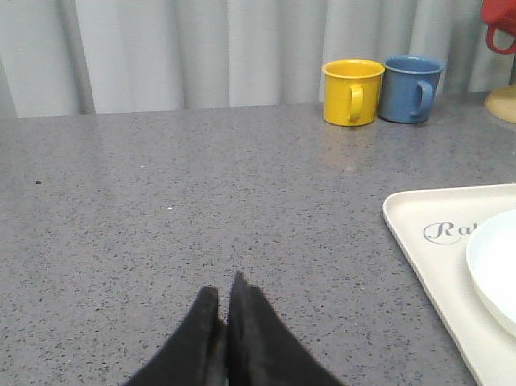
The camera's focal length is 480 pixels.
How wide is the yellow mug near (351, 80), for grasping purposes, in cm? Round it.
about 7 centimetres
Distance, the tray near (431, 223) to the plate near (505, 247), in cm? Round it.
about 6 centimetres
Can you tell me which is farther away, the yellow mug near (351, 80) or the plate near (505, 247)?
the yellow mug
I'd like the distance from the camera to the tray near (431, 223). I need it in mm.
about 424 millimetres
